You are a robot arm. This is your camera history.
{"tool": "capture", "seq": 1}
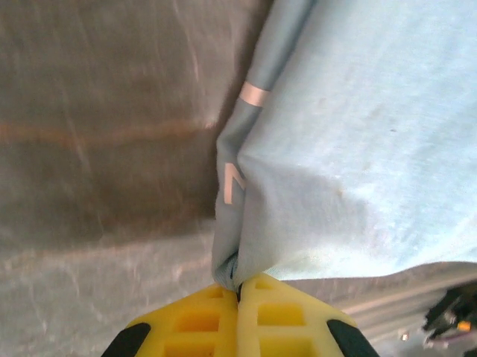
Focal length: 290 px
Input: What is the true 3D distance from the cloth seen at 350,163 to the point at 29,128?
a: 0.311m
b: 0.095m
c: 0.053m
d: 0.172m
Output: b
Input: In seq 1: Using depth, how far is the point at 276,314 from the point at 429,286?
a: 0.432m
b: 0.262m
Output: b
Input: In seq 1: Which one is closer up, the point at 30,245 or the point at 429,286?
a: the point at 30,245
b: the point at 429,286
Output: a
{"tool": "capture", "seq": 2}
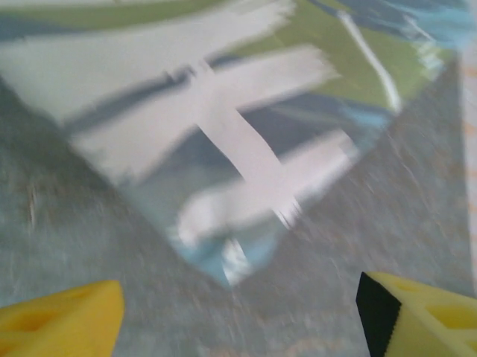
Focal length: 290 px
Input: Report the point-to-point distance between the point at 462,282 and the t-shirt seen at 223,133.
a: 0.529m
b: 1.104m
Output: a
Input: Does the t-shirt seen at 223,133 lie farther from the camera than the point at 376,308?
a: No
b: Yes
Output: b
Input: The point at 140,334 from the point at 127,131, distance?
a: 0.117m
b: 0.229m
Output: a
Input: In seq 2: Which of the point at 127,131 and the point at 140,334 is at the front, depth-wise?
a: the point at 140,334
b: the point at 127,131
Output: b
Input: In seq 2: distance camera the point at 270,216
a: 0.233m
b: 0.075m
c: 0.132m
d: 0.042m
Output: c
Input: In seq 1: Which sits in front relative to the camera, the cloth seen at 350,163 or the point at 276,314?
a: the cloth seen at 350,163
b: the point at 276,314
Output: b
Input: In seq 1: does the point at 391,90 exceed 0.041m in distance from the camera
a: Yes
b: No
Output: a
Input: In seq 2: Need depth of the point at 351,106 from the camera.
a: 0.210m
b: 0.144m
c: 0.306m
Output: b
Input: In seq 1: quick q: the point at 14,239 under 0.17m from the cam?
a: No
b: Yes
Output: b
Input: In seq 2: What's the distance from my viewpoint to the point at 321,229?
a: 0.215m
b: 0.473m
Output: a
